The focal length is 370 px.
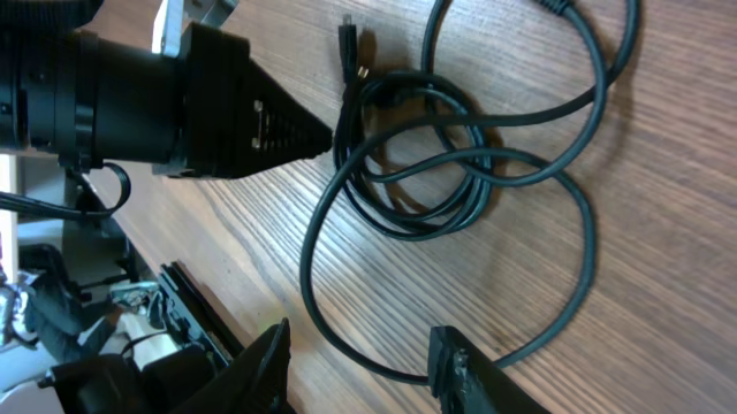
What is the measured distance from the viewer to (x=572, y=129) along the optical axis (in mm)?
192

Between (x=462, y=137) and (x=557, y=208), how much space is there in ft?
0.22

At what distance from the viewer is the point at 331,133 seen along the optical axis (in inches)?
9.74

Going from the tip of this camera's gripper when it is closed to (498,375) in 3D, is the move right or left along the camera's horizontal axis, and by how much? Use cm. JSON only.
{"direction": "right", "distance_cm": 2.4}

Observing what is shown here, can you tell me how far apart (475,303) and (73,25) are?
25.4cm

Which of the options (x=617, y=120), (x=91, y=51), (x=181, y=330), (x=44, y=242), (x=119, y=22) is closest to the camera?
(x=91, y=51)

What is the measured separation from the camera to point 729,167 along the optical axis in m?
0.16

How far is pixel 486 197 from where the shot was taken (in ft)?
0.71

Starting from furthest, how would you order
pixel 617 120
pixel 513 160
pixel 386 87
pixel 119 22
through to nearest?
pixel 119 22 → pixel 386 87 → pixel 513 160 → pixel 617 120

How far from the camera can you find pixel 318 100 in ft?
0.97

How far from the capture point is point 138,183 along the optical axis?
521mm

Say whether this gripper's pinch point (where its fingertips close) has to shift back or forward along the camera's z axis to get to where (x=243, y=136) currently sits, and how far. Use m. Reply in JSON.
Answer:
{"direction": "forward", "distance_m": 0.101}

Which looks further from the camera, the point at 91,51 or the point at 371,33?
the point at 371,33

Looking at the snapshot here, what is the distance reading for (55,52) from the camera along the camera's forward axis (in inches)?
5.90

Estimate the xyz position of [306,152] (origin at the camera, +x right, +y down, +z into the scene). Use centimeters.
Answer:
(-3.6, -3.4, 23.4)

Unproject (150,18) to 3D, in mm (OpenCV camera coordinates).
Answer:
(-259, -226, 447)

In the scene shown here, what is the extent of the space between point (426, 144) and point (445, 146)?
0.59 inches

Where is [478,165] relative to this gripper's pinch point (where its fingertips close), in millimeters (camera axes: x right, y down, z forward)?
(65, -58, 119)

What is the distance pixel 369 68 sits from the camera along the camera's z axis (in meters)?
0.26

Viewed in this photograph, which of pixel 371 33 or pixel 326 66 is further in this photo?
pixel 326 66

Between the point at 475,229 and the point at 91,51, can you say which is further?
the point at 475,229

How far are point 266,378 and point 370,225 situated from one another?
19.8cm

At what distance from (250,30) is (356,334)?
28.2cm

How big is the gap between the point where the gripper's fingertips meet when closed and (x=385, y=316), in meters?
0.20

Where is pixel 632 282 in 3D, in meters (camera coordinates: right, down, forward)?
(0.134, 0.038, 0.185)

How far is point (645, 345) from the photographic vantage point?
0.18 metres

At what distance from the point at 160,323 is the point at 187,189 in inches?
7.03
